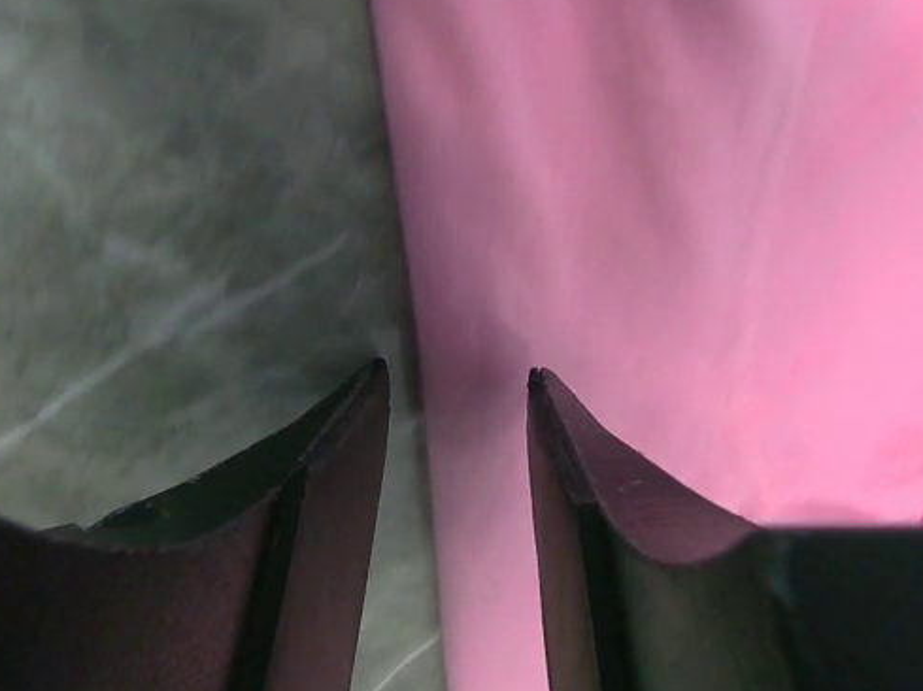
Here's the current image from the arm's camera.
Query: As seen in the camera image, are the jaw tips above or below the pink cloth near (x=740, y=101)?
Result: Below.
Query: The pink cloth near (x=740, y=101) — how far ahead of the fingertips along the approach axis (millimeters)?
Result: 45 millimetres.
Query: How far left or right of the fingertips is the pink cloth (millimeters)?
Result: Right: 57 millimetres.
